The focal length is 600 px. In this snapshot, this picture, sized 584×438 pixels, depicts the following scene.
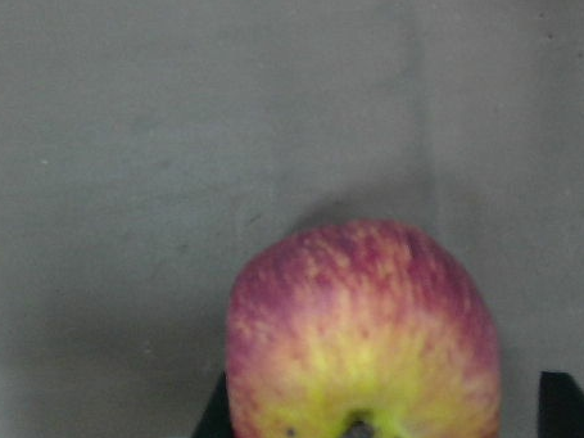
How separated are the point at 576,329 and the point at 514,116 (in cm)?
6.3

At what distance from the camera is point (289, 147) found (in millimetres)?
162

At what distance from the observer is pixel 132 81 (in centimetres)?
16.3

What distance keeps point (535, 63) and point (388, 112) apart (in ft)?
0.135

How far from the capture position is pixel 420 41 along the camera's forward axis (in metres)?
0.155

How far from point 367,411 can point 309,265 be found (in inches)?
1.10

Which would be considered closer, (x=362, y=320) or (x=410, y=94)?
(x=362, y=320)

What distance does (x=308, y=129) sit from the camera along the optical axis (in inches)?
6.34

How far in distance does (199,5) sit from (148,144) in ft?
0.130

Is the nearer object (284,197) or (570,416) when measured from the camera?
(570,416)

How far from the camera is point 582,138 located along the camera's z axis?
0.155 m

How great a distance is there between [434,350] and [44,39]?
13.0 cm

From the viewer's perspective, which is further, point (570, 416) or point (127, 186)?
point (127, 186)

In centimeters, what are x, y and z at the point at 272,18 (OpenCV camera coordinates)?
(-0.5, -5.3, 15.7)

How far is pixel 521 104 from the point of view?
15.5 centimetres

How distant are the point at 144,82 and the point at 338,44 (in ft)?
0.174

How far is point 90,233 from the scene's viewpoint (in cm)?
17.0

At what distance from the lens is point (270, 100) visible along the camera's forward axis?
0.161 m

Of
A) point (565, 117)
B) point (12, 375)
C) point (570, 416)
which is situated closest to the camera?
point (570, 416)

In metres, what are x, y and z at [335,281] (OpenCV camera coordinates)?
(0.008, 0.011, 0.107)

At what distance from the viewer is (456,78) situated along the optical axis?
0.511 ft

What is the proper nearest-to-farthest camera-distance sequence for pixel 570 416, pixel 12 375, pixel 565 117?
1. pixel 570 416
2. pixel 565 117
3. pixel 12 375

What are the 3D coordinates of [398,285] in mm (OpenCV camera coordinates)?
(19, 12, 106)
